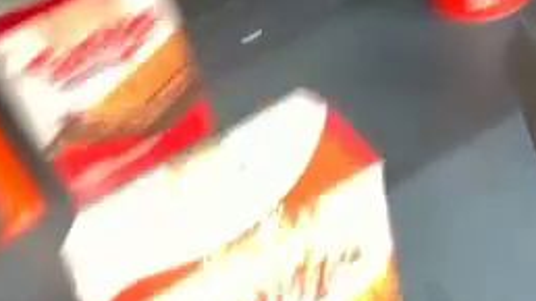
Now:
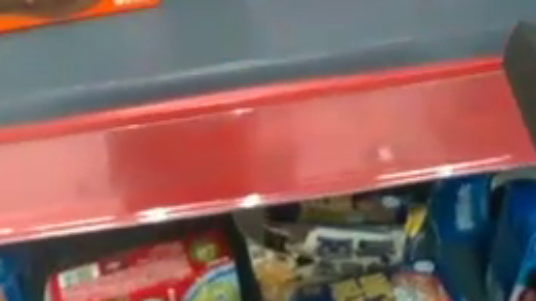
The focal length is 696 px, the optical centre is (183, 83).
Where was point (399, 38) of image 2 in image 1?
out of view
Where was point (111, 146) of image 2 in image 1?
out of view
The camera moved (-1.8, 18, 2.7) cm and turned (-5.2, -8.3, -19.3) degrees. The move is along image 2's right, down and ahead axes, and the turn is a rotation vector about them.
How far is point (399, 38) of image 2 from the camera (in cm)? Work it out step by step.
Match in image 1: out of view, so can't triangulate
Estimated depth ≈ 23.5 cm
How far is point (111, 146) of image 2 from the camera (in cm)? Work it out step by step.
Match in image 1: out of view, so can't triangulate
Estimated depth ≈ 22.1 cm
